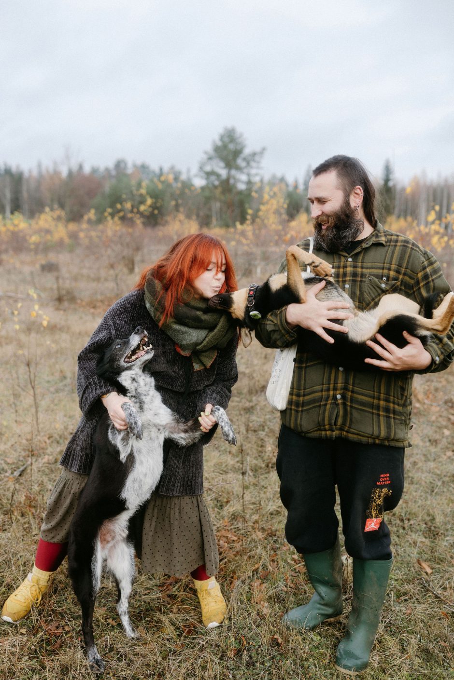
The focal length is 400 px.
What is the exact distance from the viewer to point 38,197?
44.1 m

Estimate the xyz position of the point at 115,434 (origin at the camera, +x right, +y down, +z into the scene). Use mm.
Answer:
(-566, 480, 2043)

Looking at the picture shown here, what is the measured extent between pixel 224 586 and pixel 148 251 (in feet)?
42.6

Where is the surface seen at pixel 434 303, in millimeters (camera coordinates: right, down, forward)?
(971, -170, 1887)

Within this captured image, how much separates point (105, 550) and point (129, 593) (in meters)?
0.32

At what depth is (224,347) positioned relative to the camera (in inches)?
90.7

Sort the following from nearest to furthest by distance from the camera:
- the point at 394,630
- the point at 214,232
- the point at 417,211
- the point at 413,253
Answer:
the point at 413,253, the point at 394,630, the point at 417,211, the point at 214,232

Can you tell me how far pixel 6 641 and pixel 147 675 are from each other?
0.73 meters

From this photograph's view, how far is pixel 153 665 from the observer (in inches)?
81.0

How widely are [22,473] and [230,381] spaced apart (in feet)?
7.88

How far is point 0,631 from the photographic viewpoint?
2.15 meters

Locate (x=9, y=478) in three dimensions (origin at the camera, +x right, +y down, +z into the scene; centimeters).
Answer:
(-187, 119, 347)

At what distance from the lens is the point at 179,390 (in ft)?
7.38

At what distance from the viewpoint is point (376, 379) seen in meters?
1.92

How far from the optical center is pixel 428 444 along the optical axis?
4.57 meters

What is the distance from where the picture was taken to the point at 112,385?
211 centimetres

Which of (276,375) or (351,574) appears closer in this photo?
(276,375)

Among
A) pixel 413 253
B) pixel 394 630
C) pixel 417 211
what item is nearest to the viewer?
pixel 413 253

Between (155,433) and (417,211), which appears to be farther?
(417,211)

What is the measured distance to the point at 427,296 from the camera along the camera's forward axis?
190 centimetres

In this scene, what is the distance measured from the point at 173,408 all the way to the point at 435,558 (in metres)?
2.28

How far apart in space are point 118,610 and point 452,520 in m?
2.72

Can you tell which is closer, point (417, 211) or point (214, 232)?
point (417, 211)
